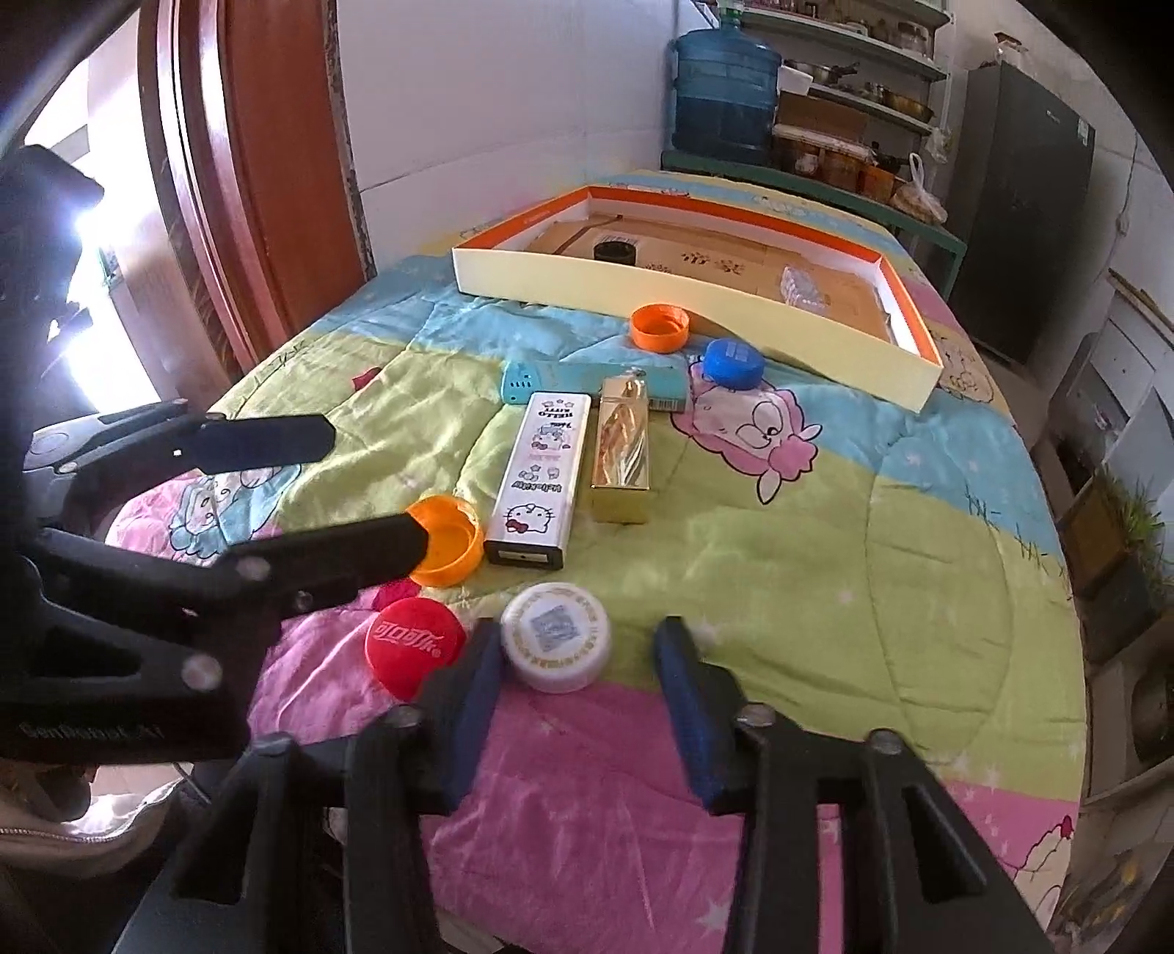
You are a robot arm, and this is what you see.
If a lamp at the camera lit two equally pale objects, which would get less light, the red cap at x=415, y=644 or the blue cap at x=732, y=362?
The blue cap.
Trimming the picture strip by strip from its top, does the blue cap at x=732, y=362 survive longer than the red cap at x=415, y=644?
No.
